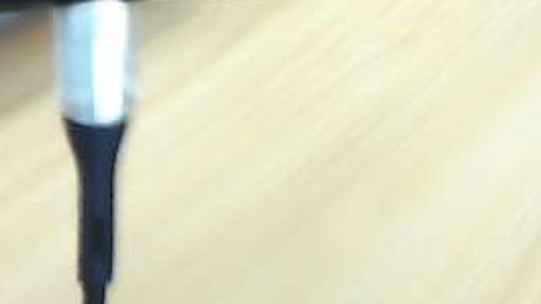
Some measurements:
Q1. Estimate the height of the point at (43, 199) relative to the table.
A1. 0.0cm

